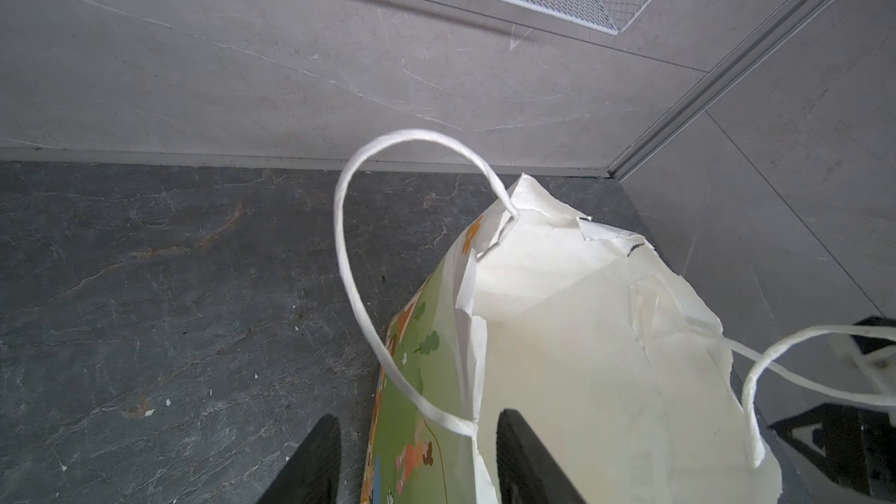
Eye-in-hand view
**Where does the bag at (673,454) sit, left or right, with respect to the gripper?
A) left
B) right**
B) right

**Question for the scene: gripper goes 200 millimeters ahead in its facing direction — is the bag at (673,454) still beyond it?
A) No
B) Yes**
A) No

